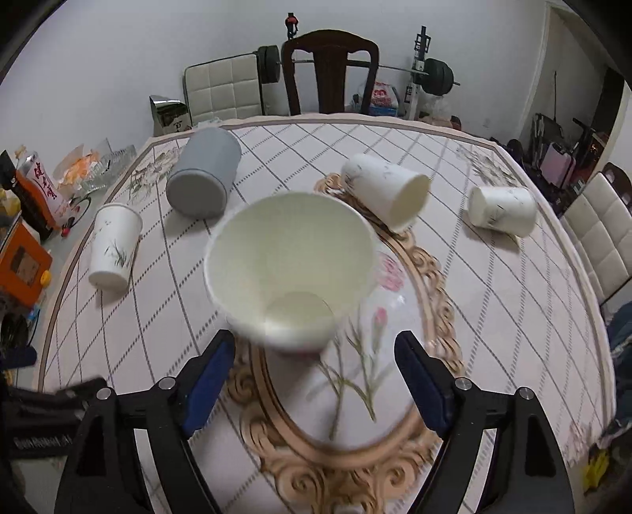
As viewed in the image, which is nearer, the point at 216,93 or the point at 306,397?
the point at 306,397

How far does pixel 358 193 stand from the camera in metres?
0.263

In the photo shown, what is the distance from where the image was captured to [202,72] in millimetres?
834

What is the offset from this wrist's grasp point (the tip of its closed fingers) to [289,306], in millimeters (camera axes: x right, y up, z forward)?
(-23, 3, 87)

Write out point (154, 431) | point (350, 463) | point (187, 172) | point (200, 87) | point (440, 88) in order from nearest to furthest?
point (154, 431) → point (350, 463) → point (187, 172) → point (200, 87) → point (440, 88)

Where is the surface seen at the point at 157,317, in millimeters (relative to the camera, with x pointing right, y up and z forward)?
(-162, -51, 211)

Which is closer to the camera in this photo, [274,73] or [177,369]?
[177,369]

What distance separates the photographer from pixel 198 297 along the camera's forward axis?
22.5 centimetres

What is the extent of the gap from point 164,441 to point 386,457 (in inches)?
6.78

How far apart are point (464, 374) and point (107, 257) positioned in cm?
37.9

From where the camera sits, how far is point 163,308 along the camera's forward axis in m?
0.217

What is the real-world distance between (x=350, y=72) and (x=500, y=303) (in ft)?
6.850

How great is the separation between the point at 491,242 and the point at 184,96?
4.657 feet

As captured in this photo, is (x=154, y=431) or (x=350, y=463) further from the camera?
(x=350, y=463)

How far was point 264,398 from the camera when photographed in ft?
0.570

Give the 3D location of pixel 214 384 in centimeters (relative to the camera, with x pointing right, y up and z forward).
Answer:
(-4.1, -4.7, 8.5)

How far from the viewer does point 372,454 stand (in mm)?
146

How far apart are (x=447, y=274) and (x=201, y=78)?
1.356 m

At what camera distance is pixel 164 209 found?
301mm

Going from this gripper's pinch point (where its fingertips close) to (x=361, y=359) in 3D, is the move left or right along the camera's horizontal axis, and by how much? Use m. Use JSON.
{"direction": "right", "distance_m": 0.039}

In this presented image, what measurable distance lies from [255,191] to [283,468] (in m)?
0.312

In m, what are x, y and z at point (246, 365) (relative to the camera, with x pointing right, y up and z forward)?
(-0.057, -0.082, 0.189)

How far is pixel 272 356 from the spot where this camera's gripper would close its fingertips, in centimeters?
8.2

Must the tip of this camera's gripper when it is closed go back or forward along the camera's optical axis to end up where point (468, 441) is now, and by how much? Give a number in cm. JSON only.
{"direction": "back", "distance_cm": 8.4}

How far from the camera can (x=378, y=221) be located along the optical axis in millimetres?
276

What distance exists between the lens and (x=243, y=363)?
0.190 meters

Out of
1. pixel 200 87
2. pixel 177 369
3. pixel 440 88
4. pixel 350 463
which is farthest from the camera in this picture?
pixel 440 88
